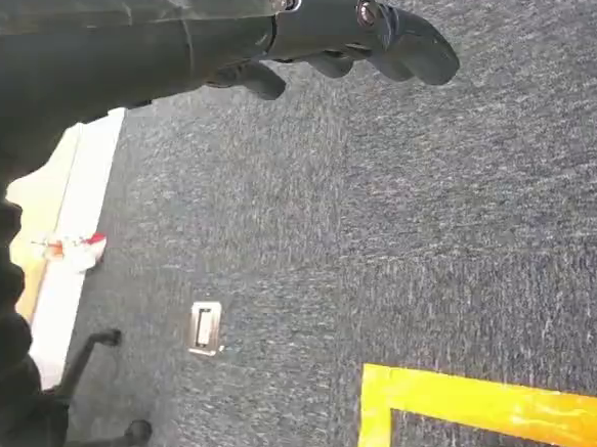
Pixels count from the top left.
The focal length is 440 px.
Figure out whether pixel (275, 420) or pixel (415, 222) is nearer the camera. Tell me briefly.
Of the two, pixel (415, 222) and pixel (275, 420), the one nearest the camera is pixel (415, 222).
What depth would a depth sensor at the camera report for pixel (440, 170)? (Unit: millimetres) Roughly is fine. Tell me briefly.
The z-distance from the camera to pixel (440, 170) is 645 millimetres.
Which object, pixel (512, 20) or pixel (246, 176), has more distance to the camera? Tell me briefly.
Comparing pixel (246, 176) and pixel (512, 20), the more distant object is pixel (246, 176).
Estimate how far from the lens pixel (593, 69) is. (Unit: millimetres) Roughly is fine. Tell me briefly.
The distance from the camera to pixel (593, 69) is 507 millimetres.
What is the depth value of pixel (475, 192)? (Unit: millimetres) Roughly is fine. Tell me briefly.
Relative to the camera, pixel (475, 192) sits at a depth of 594 millimetres.
what's the real distance pixel (475, 192) to pixel (275, 420)
(Unit: millimetres) Roughly is fine. Tell me briefly.
As the crow flies, pixel (475, 192) to pixel (275, 420) is 519 millimetres.
